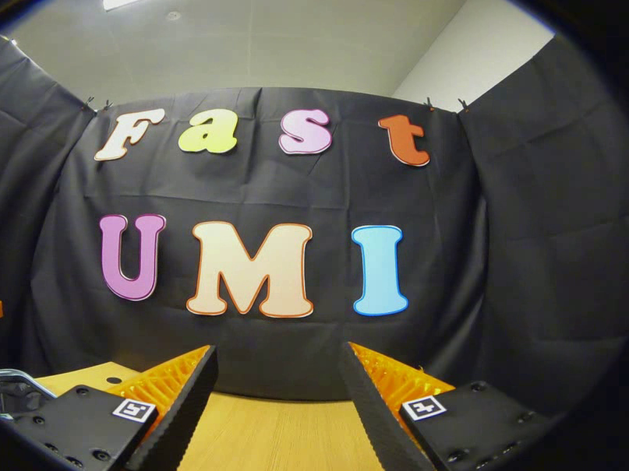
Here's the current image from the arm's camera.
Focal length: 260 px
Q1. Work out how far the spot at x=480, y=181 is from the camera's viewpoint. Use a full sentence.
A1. The distance from the camera to the spot at x=480, y=181 is 0.881 metres.

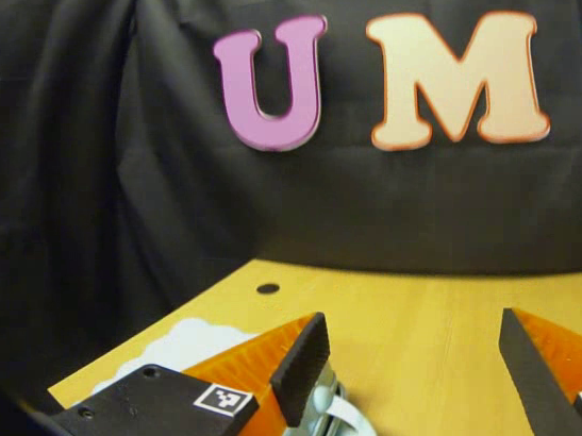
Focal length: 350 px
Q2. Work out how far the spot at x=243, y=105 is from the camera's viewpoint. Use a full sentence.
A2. The distance from the camera to the spot at x=243, y=105 is 0.743 metres.

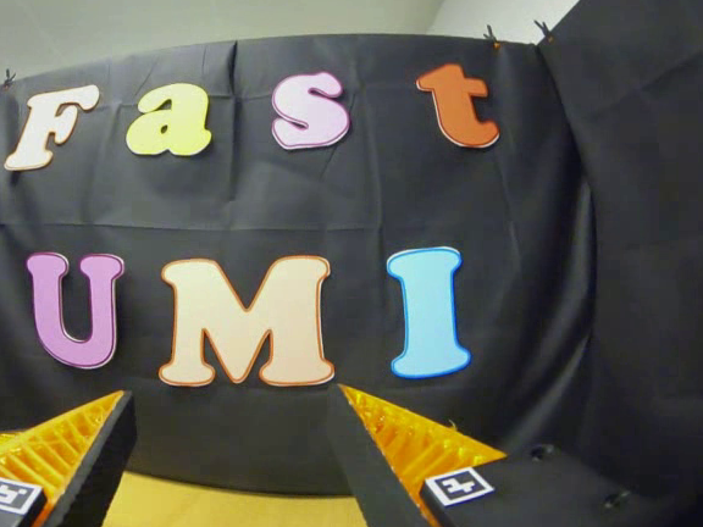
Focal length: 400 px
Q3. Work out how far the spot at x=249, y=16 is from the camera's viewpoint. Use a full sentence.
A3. The distance from the camera to the spot at x=249, y=16 is 2.045 metres.

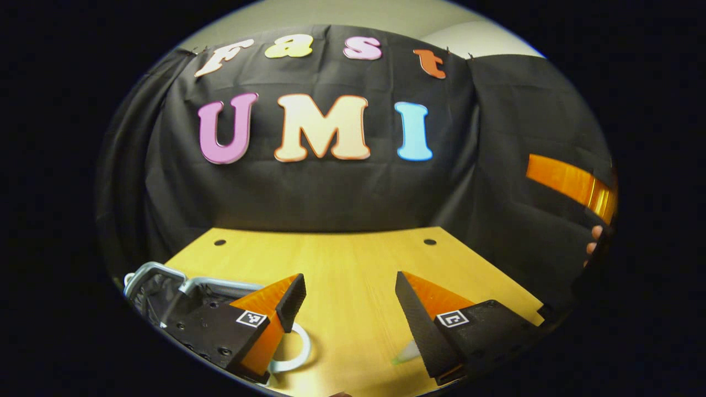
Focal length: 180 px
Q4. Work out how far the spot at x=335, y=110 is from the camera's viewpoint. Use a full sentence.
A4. The distance from the camera to the spot at x=335, y=110 is 0.545 metres.

